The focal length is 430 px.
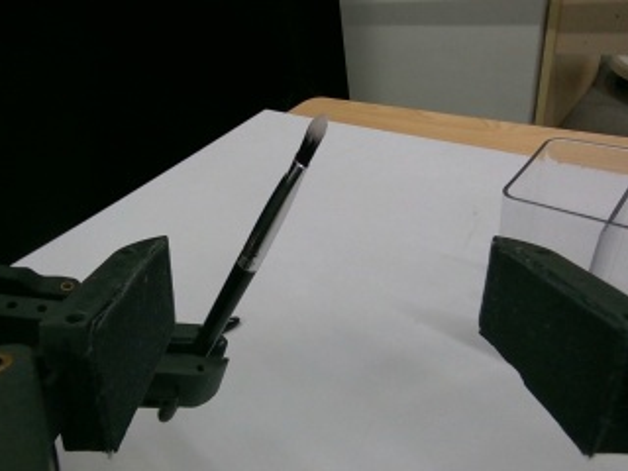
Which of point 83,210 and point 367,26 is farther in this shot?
point 367,26

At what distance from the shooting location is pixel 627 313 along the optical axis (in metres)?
0.066

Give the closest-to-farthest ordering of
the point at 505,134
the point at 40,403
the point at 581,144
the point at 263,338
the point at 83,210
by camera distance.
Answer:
1. the point at 40,403
2. the point at 581,144
3. the point at 263,338
4. the point at 505,134
5. the point at 83,210

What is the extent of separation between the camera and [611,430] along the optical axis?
6.8cm

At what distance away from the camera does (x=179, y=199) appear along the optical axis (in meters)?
0.464

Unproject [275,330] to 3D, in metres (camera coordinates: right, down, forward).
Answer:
(-0.027, 0.066, 0.296)

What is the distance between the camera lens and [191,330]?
0.167 meters

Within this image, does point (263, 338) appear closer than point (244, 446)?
No

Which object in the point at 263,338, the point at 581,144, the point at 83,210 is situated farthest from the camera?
the point at 83,210

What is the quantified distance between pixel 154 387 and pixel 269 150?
0.392 m

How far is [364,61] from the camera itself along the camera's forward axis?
1644 millimetres

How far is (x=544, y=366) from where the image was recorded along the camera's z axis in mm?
79

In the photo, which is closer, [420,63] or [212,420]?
[212,420]

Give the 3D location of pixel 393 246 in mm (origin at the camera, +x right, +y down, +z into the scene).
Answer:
(62, 9, 341)

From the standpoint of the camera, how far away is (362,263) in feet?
1.090

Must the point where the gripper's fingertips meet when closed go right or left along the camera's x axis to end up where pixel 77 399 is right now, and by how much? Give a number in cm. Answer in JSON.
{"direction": "left", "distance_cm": 3.9}

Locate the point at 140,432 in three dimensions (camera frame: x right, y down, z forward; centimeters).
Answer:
(-10.6, 12.0, 25.3)

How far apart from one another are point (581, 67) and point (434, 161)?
57.40 inches

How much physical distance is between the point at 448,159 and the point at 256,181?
19.7 cm

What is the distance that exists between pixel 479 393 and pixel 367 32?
1567 mm

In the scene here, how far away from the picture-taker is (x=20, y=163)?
915 millimetres

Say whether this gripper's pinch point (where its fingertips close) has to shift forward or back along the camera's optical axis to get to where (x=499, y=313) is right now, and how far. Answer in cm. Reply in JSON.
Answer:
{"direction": "back", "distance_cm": 2.1}

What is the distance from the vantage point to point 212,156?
53.0cm

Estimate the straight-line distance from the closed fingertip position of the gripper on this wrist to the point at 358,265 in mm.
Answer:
222

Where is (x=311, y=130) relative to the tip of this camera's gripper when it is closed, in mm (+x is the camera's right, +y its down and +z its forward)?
(-3, -34, -1)

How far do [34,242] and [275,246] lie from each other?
89.6 centimetres

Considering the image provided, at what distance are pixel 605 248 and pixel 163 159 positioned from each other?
47.45 inches
